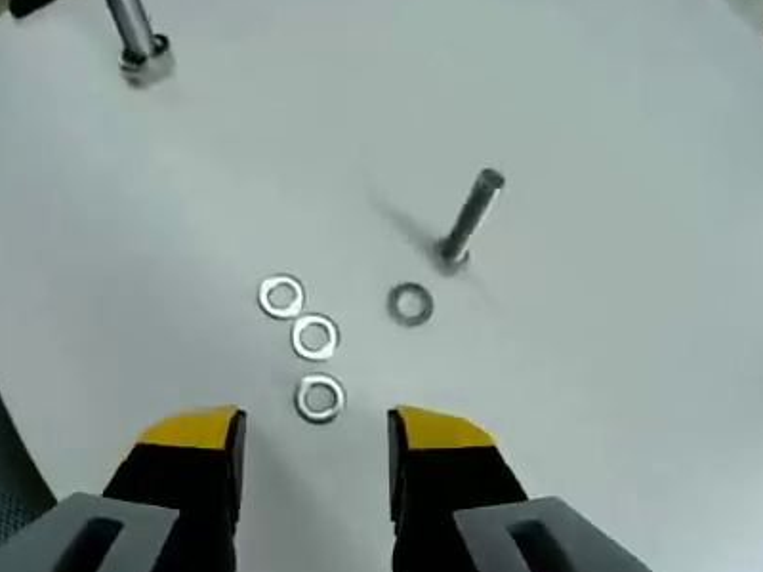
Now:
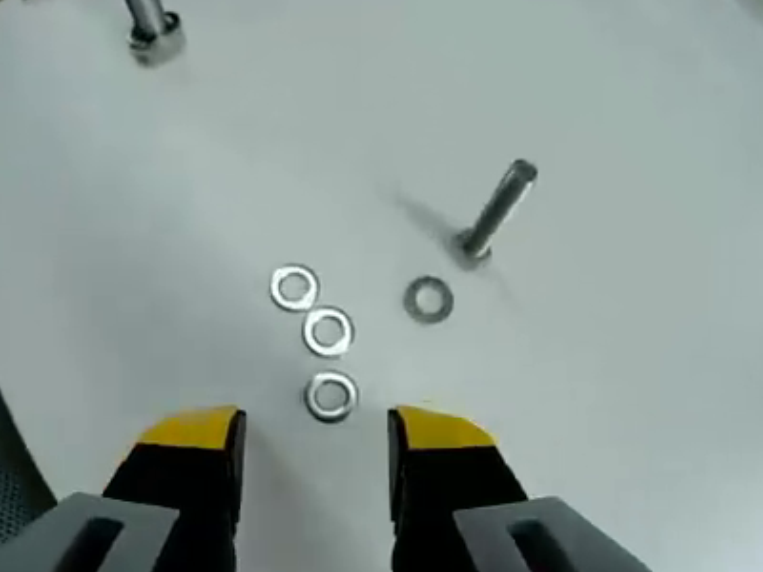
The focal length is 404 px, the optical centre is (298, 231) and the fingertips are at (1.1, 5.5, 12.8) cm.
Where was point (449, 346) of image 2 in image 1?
[431, 348]
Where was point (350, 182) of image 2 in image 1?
[333, 195]
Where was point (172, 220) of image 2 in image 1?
[164, 235]
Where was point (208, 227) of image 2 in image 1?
[199, 241]
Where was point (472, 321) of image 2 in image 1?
[452, 324]
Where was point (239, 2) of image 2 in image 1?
[226, 22]
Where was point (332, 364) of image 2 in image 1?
[319, 368]
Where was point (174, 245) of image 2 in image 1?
[167, 258]
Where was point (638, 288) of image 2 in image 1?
[618, 287]
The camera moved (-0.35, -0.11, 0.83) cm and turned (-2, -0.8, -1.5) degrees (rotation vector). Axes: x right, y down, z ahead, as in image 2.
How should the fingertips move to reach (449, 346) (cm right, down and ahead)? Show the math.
Match in image 1: (431, 348)
Lens distortion: too large to triangulate
Depth by eye ~ 14.0 cm
Right of the camera ~ 5.6 cm
Down from the camera ~ 4.3 cm
From the fingertips = (right, down, depth) - fingertips = (5.6, 4.3, 14.0) - (1.1, 5.5, 12.8) = (4.5, -1.2, 1.2) cm
Would closing now pinch that exact spot? maybe
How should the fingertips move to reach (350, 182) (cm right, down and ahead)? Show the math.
Match in image 1: (333, 195)
Lens distortion: small
Corrected for the turn = (333, 195) rotated by (2, 0.8, 1.5) degrees = (340, 182)
Parallax in x = 340 - 350 = -10 px
Pixels from centre = 340 - 298 = 42 px
Depth = (focal length * move right - pixels from centre * move ahead) / parallax = (404 * (-0.35) - 42 * 0.83) / (-10) = (-141.4 - 34.86) / (-10) = -176.26 / (-10) = 17.6 cm
Right of the camera = (x - centre x) * depth / focal length = (350 - 298) * 17.6 / 404 = 2.3 cm
Down from the camera = (y - centre y) * depth / focal length = (182 - 231) * 17.6 / 404 = -2.1 cm
From the fingertips = (right, down, depth) - fingertips = (2.3, -2.1, 17.6) - (1.1, 5.5, 12.8) = (1.2, -7.6, 4.8) cm
Would closing now pinch that exact spot? no
